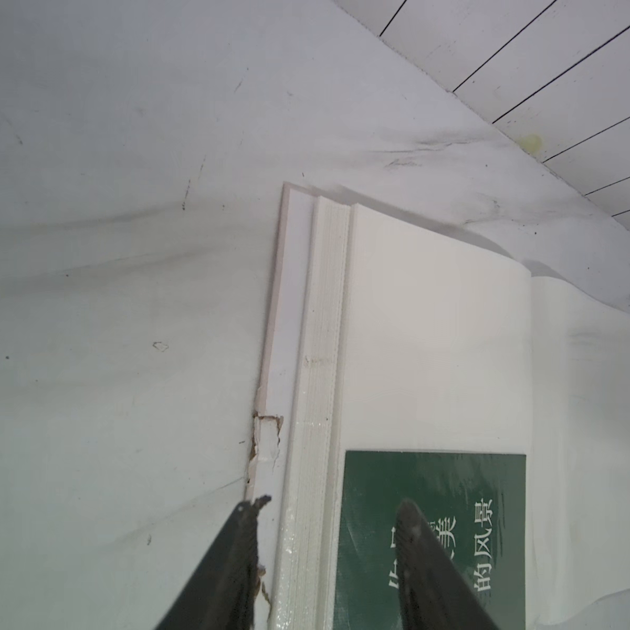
(1) How far does the hand need to go straight ahead to be even with the green card seen at (469, 489)? Tell me briefly.
Solution: 8.4 centimetres more.
(2) need to line the fingers up with the green card seen at (469, 489), which way, left or right? Tell me briefly.
Solution: The answer is right.
